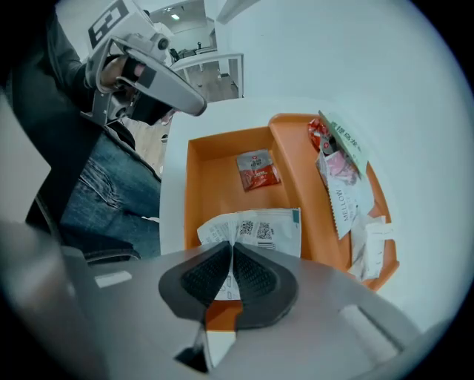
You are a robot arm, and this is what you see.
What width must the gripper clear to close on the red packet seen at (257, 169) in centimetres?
5.9
